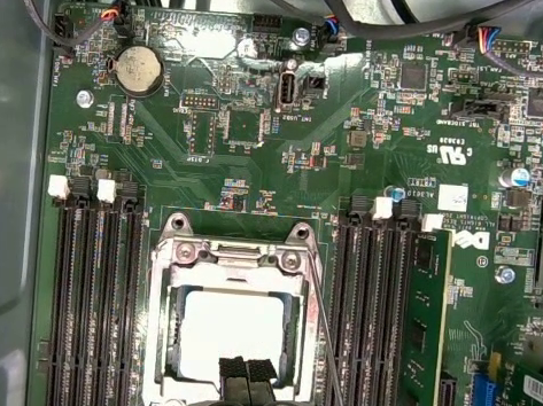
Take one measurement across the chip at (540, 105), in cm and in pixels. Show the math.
Real span ≈ 1.3 cm
Edge pixels: (539, 117), (542, 88)
Apparent span = √((542 - 539)² + (117 - 88)²) = 29 px
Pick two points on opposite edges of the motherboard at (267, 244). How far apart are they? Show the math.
Real span ≈ 22.5 cm
Edge pixels: (40, 230), (539, 261)
Apparent span = √((539 - 40)² + (261 - 230)²) = 500 px
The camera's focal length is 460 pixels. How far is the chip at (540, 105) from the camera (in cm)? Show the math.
Depth = focal length × real span / apparent span = 460 × 1.3 / 29 = 20.6 cm
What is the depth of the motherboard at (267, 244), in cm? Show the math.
Depth = focal length × real span / apparent span = 460 × 22.5 / 500 = 20.7 cm
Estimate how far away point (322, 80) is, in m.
0.195
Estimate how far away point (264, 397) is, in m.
0.126
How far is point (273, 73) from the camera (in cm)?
20.4
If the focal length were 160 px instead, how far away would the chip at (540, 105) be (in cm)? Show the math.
Depth = focal length × real span / apparent span = 160 × 1.3 / 29 = 7.2 cm
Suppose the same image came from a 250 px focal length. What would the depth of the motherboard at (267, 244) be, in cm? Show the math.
Depth = focal length × real span / apparent span = 250 × 22.5 / 500 = 11.2 cm
